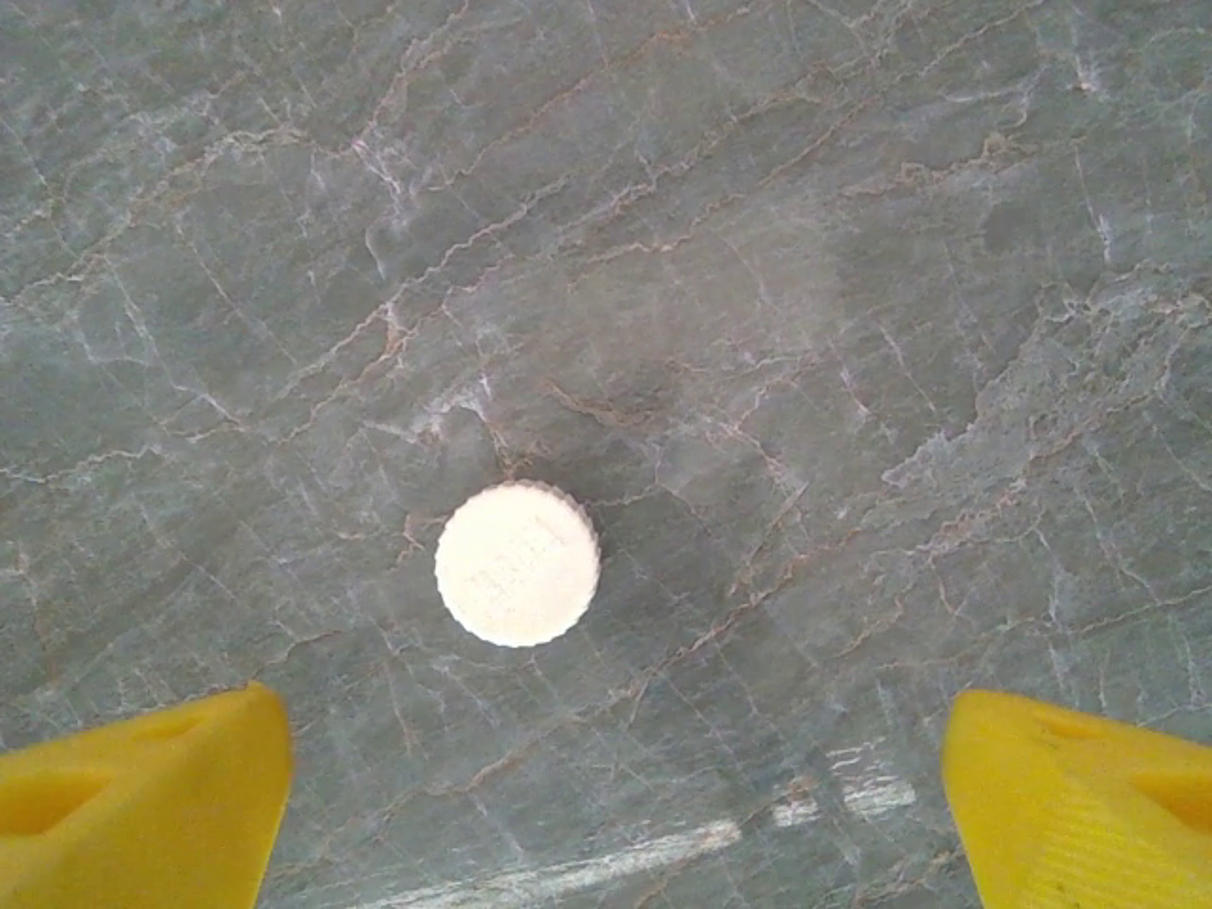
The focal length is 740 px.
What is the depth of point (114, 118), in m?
0.198
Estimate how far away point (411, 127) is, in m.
0.196
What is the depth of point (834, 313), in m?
0.196
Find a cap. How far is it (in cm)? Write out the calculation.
Pixel: (517, 567)
Edge pixels: (443, 602), (591, 528)
Size in pixels = √((591 - 443)² + (602 - 528)²) = 165 px
Real size ≈ 4.2 cm
Depth = focal length × real size / size in pixels = 740 × 4.2 / 165 = 18.8 cm
